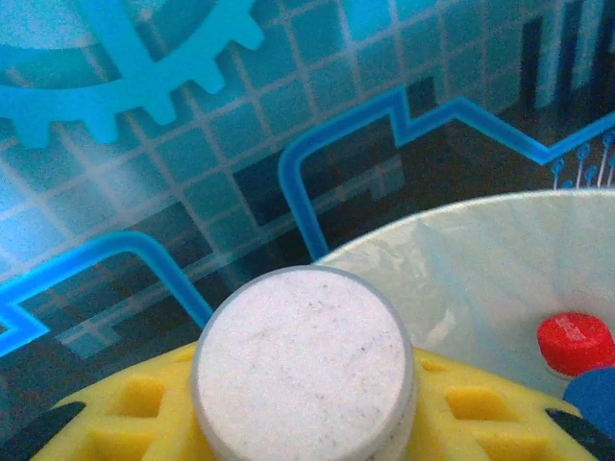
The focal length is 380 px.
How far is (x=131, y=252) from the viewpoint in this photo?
0.27m

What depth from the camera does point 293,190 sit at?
29.6 centimetres

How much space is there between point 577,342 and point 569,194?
66 millimetres

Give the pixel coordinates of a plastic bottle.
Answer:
(303, 360)

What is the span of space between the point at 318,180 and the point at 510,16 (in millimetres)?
198

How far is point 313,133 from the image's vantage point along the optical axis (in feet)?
0.91

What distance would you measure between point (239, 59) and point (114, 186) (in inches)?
4.52

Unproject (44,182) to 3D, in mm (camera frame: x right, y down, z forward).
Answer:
(-160, -29, 225)

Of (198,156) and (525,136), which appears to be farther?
(525,136)

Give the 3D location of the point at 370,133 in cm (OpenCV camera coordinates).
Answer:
(5.0, -7.6, 29.7)

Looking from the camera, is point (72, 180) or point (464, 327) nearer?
point (464, 327)

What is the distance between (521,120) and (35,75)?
0.38 meters

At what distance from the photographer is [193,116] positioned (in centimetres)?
24.0

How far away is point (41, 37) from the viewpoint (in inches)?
7.54

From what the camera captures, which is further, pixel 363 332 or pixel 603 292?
pixel 603 292

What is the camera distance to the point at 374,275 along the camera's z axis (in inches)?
6.48

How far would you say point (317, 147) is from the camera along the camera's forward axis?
0.935 ft

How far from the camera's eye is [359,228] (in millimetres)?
343
